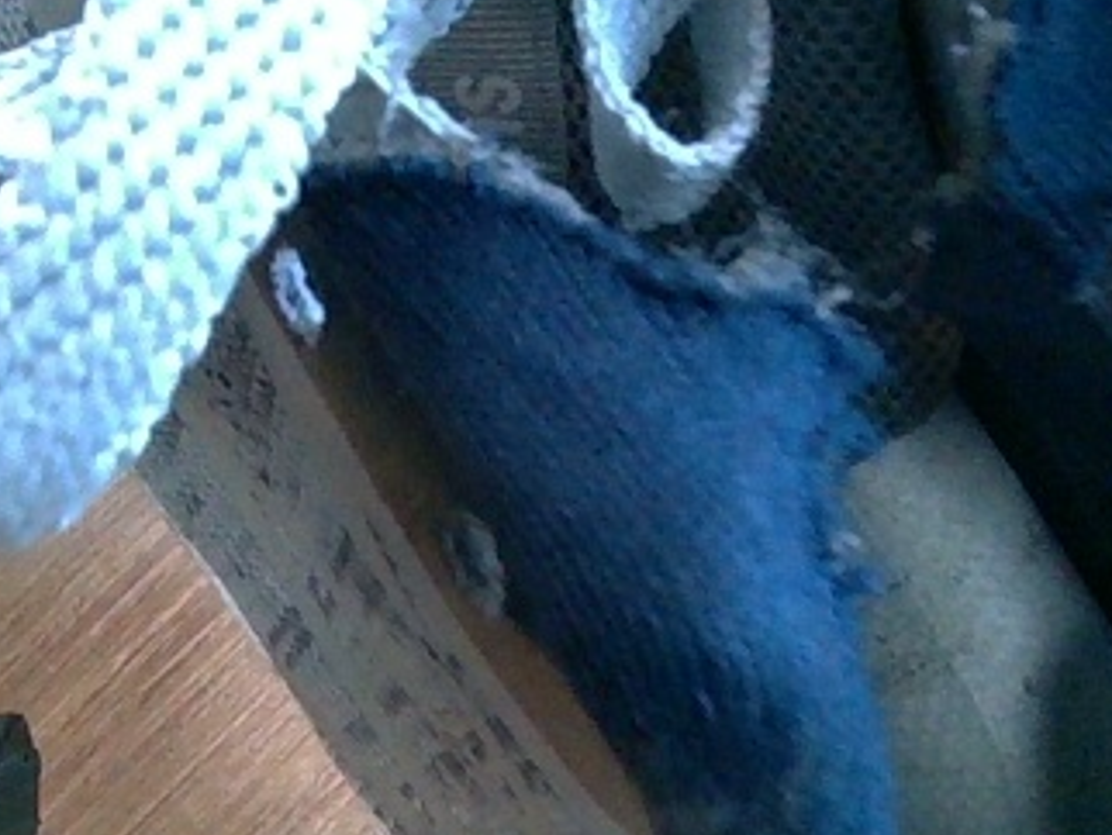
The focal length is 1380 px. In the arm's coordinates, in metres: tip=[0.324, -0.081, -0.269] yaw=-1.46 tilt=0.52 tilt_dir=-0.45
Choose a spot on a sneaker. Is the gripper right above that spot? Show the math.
Sneaker: at (478, 77)
Spot straight below the gripper: (606, 766)
Gap right in the picture ≈ -0.017 m
Gap up in the picture ≈ 0.044 m
Picture right, in the arm's axes = (cos(yaw), sin(yaw)) = (cos(-1.46), sin(-1.46)) = (0.111, -0.994)
Picture up, in the arm's axes = (-sin(yaw), cos(yaw)) = (0.994, 0.111)
Move = gap right * picture right + gap up * picture up = -0.017 * (0.111, -0.994) + 0.044 * (0.994, 0.111) = (0.042, 0.022) m
Target = tip + move = (0.324, -0.081) + (0.042, 0.022) = (0.366, -0.059) m
Length of the move = sqrt(0.042^2 + 0.022^2) = 0.047 m
Lined up (within 0.02 m)? 0.047 >= 0.02, so no
